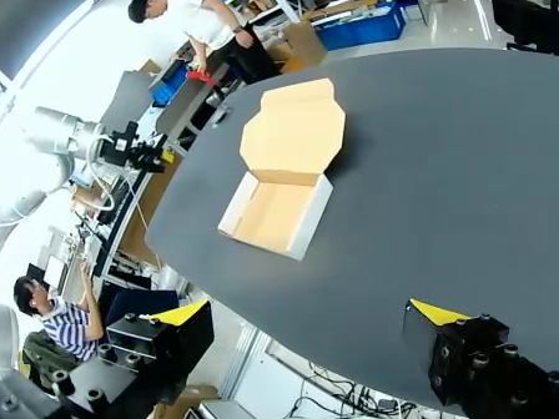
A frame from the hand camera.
How far does the box near <283, 165> sit from point <182, 192>?
A: 0.460 m B: 1.565 m C: 0.849 m
=> A
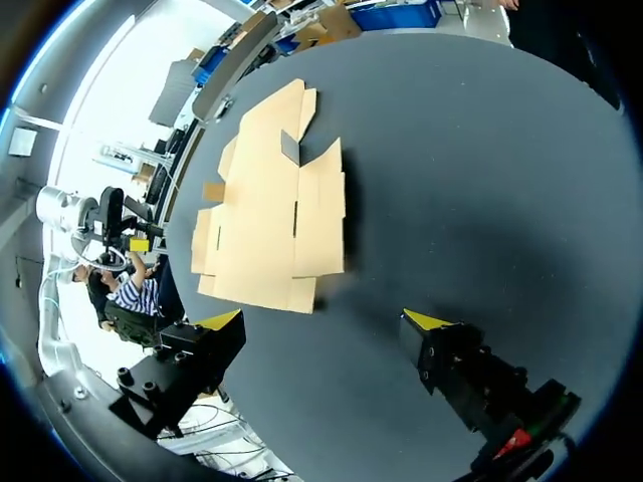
How far does point <166, 295> sit from the box near <272, 215>?
A: 1.588 m B: 0.978 m
=> A
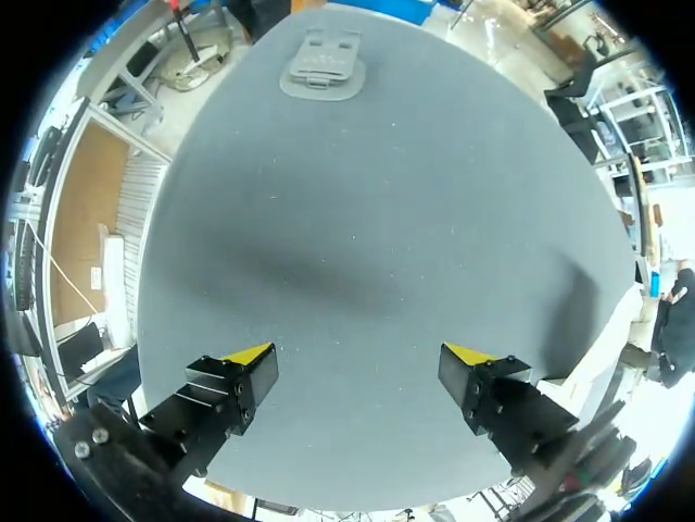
How far does point <291, 209> sit from point <180, 355>?
A: 0.093 m B: 0.176 m
=> B
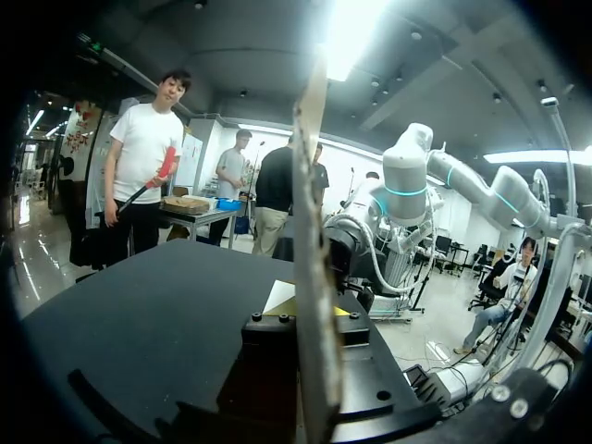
How far does point <182, 228> sit from point <195, 82>?
A: 2.104 m B: 5.072 m C: 3.266 m
=> C
